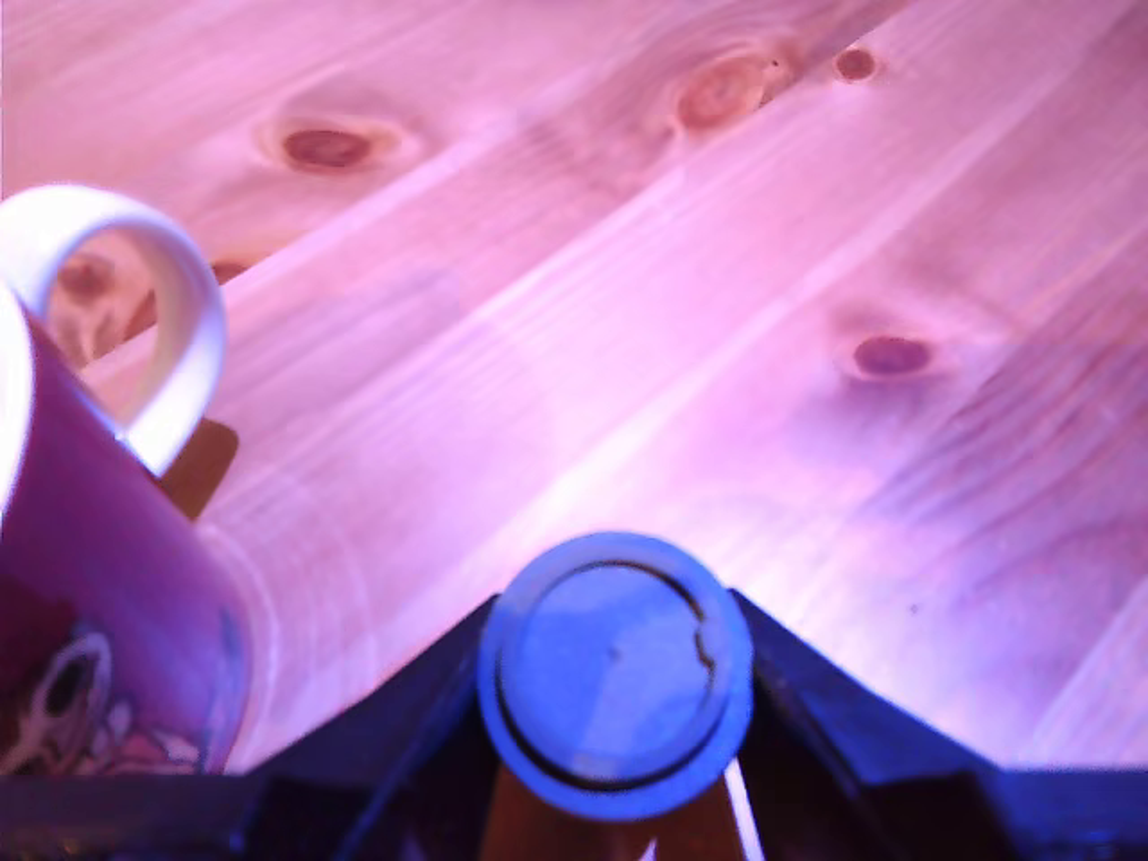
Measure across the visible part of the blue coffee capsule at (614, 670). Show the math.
True size ≈ 3.3 cm
Edges: (610, 820), (618, 534)
Size in pixels = √((618 − 610)² + (820 − 534)²) = 286 px
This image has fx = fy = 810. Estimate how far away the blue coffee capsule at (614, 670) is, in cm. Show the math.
Depth = focal length × true size / size in pixels = 810 × 3.3 / 286 = 9.3 cm
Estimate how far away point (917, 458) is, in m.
0.169
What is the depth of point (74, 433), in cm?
9.1
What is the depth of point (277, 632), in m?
0.152
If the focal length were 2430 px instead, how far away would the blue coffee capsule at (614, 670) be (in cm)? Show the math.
Depth = focal length × true size / size in pixels = 2430 × 3.3 / 286 = 28.0 cm
